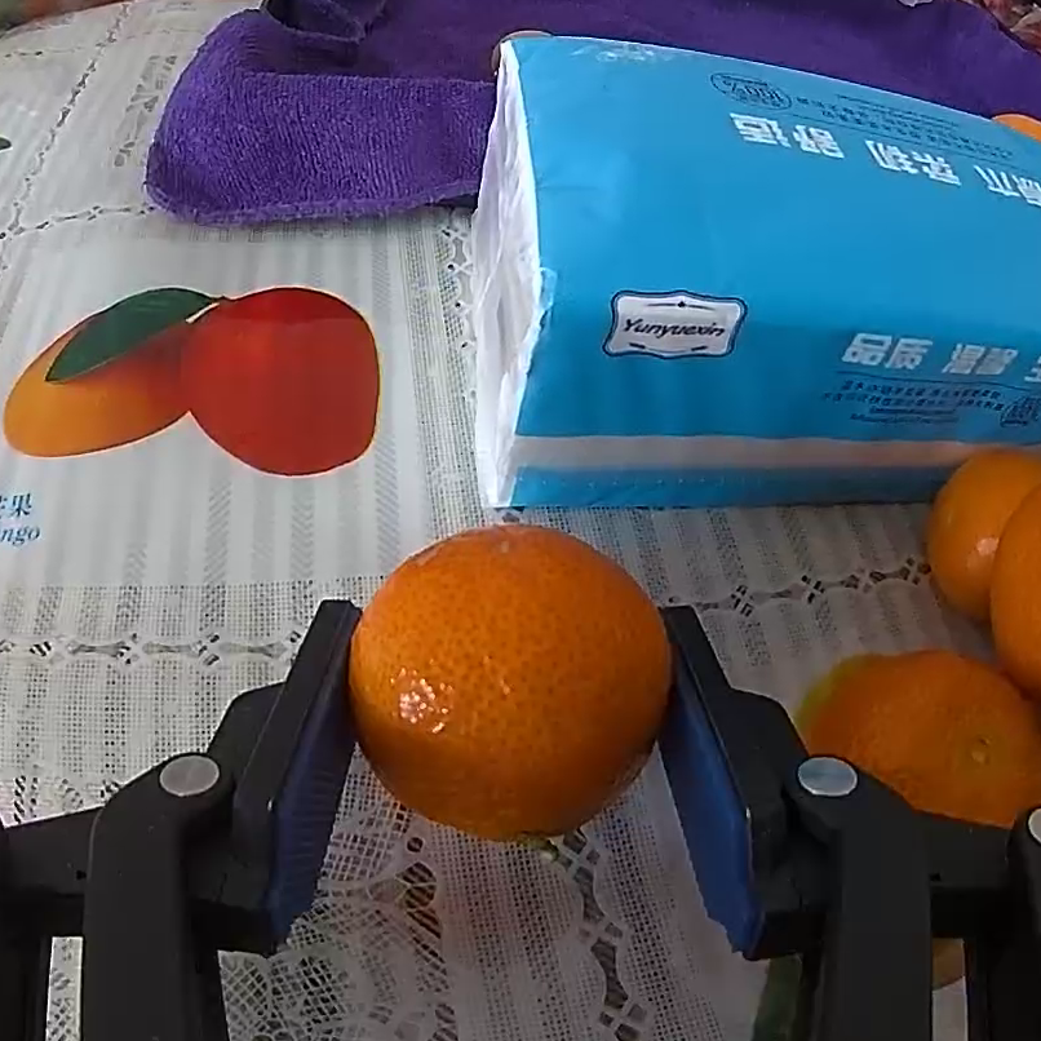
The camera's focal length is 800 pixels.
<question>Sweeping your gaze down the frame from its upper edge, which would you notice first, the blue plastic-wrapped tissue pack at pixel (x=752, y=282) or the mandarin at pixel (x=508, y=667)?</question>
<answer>The blue plastic-wrapped tissue pack.</answer>
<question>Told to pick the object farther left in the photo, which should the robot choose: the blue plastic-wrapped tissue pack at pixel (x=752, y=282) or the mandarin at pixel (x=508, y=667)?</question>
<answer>The mandarin.</answer>
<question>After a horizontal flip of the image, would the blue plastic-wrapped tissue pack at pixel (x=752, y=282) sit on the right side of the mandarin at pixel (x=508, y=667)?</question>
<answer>No.</answer>
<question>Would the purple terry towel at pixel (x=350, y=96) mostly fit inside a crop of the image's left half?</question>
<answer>Yes.</answer>
